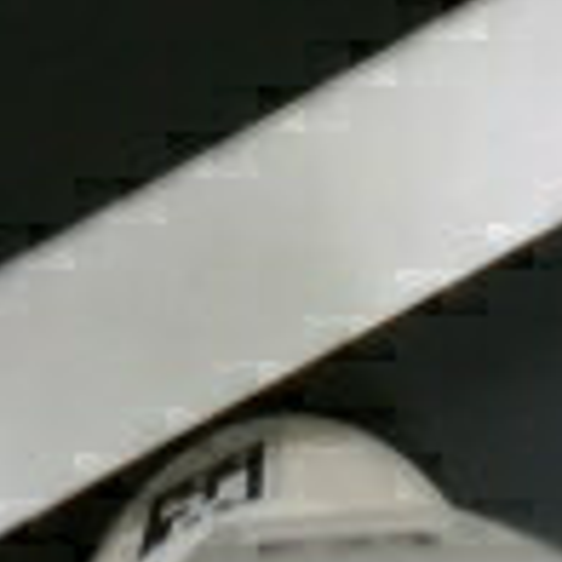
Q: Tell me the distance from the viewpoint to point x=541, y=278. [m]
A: approximately 0.16 meters
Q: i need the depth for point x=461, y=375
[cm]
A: approximately 16 centimeters
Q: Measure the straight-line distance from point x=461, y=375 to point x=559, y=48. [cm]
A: approximately 5 centimeters
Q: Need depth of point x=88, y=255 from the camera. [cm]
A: approximately 13 centimeters
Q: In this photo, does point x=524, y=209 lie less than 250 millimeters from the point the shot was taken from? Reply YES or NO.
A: YES
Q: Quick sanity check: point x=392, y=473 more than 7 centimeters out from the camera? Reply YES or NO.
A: YES
